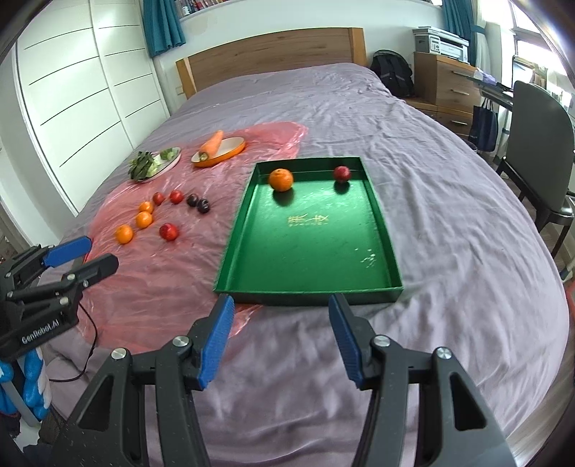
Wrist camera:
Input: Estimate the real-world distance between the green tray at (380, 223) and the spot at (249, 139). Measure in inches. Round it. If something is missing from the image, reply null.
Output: About 19 inches
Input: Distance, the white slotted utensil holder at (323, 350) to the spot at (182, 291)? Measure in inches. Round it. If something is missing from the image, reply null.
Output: null
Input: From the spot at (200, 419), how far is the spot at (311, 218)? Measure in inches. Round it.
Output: About 13 inches
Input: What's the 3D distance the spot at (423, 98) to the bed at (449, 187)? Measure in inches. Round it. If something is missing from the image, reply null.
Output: About 61 inches
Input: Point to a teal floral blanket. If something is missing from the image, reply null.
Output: null
